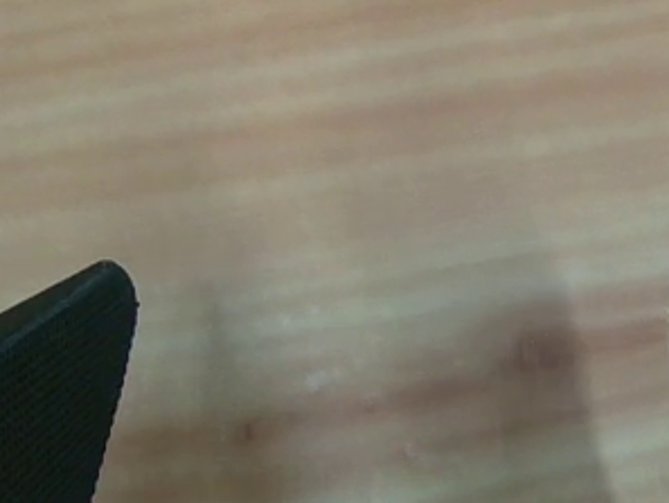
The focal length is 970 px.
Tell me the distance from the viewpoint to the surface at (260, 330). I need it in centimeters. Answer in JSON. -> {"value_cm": 18.2}
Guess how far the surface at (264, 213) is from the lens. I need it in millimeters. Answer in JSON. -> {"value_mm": 188}
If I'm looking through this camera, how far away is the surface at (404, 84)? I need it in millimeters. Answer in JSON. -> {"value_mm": 199}
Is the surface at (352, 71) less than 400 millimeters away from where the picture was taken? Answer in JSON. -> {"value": true}
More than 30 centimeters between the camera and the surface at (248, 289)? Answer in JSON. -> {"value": false}
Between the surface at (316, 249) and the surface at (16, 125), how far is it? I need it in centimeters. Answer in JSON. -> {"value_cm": 6.1}
